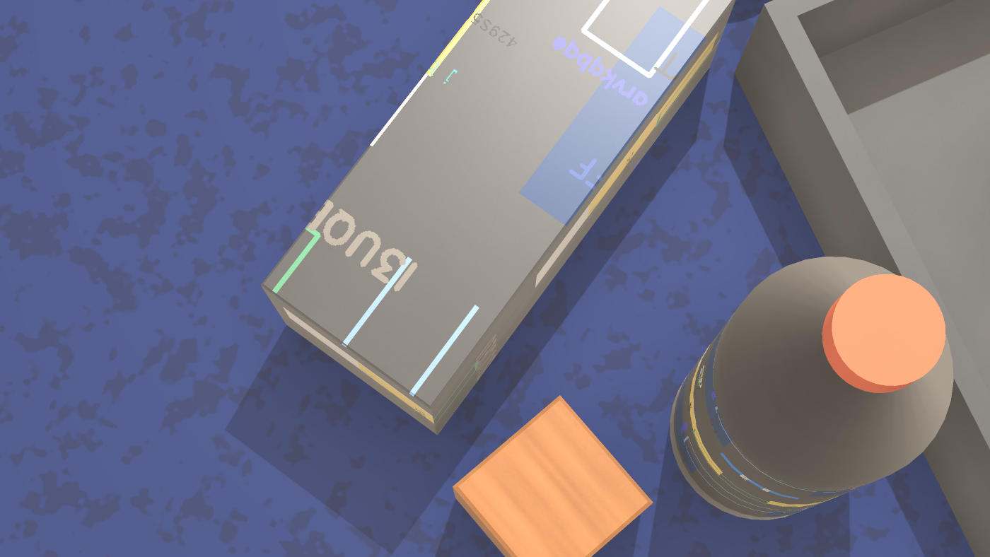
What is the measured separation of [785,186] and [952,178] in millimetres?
67

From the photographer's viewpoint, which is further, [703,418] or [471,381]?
[471,381]

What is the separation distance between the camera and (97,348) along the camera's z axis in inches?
25.51

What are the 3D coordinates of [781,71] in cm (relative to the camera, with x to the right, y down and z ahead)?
(10.7, -7.7, 61.3)

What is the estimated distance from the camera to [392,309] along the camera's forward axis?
574mm

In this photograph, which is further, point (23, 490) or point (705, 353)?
point (23, 490)

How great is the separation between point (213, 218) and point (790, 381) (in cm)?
27.9

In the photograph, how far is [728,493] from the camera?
0.589 m

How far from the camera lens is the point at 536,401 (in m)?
0.644

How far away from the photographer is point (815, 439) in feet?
1.556

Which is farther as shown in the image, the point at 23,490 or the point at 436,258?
the point at 23,490

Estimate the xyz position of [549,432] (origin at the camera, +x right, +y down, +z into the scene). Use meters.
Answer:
(0.020, 0.055, 0.590)

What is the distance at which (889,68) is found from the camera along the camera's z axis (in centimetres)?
67.1

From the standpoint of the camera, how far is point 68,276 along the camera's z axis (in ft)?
2.146

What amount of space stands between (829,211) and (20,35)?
335 millimetres

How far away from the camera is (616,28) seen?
597 mm

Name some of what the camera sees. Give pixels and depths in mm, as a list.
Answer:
- bottle [813, 389]: 462 mm
